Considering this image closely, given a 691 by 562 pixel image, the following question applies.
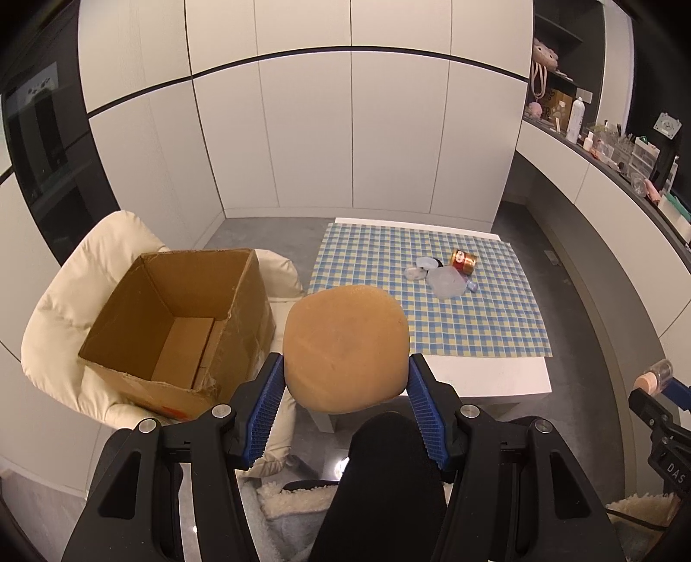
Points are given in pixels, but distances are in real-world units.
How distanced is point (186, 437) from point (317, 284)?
57.2 centimetres

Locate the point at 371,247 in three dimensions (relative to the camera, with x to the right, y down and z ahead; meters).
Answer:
(0.075, -0.127, 0.723)

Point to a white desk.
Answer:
(497, 381)

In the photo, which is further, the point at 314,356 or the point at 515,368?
the point at 515,368

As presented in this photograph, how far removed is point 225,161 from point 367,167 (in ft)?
2.860

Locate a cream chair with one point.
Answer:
(74, 303)

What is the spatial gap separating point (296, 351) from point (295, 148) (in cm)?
147.2

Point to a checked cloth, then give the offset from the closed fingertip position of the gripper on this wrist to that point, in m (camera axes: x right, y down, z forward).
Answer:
[432,303], offset (0.203, -0.012, 0.456)

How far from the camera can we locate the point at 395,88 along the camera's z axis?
995 millimetres

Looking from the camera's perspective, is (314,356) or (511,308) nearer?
(314,356)

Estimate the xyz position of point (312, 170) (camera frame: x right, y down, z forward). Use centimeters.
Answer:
(-17.8, -69.9, 140.1)

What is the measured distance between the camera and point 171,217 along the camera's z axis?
114.9cm

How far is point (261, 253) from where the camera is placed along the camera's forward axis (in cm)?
60.5

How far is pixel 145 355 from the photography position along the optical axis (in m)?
0.476

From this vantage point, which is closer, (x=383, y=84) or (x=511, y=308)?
(x=511, y=308)

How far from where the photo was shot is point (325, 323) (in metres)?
0.117

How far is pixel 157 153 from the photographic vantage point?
92.6 centimetres

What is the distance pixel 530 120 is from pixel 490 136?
0.260m

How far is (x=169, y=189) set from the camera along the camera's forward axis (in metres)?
1.083

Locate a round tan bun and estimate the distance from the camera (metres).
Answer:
(346,346), 0.111 metres

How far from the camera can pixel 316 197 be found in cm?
153.1
